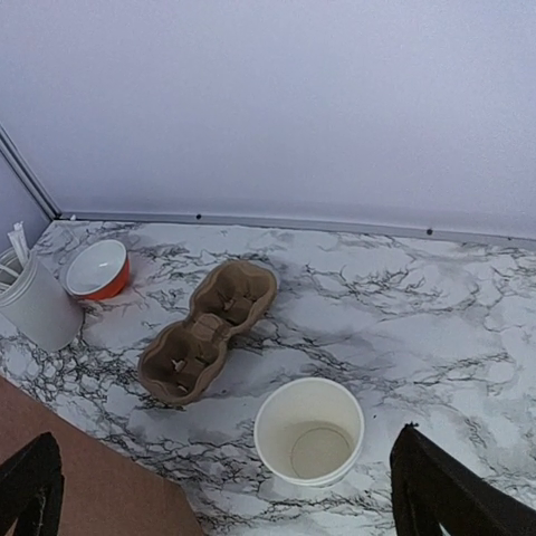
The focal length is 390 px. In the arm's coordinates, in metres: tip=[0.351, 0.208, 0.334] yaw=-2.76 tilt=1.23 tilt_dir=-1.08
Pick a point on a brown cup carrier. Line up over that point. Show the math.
Brown cup carrier: pixel (183, 357)
Where the gripper would land: (322, 528)
Gap right in the picture ≈ -0.153 m
Gap up in the picture ≈ 0.231 m
Picture right, in the arm's axes = (cos(yaw), sin(yaw)) = (cos(-2.76), sin(-2.76)) = (-0.928, -0.372)
Picture up, in the arm's axes = (-sin(yaw), cos(yaw)) = (0.372, -0.928)
Move = gap right × picture right + gap up × picture up = -0.153 × (-0.928, -0.372) + 0.231 × (0.372, -0.928) = (0.228, -0.157) m
New position = tip + move = (0.351, 0.208) + (0.228, -0.157) = (0.579, 0.051) m
Distance to move = √(0.228² + (-0.157)²) = 0.277 m
Lined up already (within 0.02 m)? 0.277 ≥ 0.02, so no
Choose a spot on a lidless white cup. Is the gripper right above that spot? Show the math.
Lidless white cup: pixel (310, 421)
Where the gripper would land: (322, 528)
Gap right in the picture ≈ 0.003 m
Gap up in the picture ≈ 0.105 m
Picture right, in the arm's axes = (cos(yaw), sin(yaw)) = (cos(-2.76), sin(-2.76)) = (-0.928, -0.372)
Picture up, in the arm's axes = (-sin(yaw), cos(yaw)) = (0.372, -0.928)
Move = gap right × picture right + gap up × picture up = 0.003 × (-0.928, -0.372) + 0.105 × (0.372, -0.928) = (0.036, -0.099) m
New position = tip + move = (0.351, 0.208) + (0.036, -0.099) = (0.387, 0.109) m
Distance to move = √(0.036² + (-0.099)²) = 0.105 m
Lined up (within 0.02 m)? 0.105 ≥ 0.02, so no
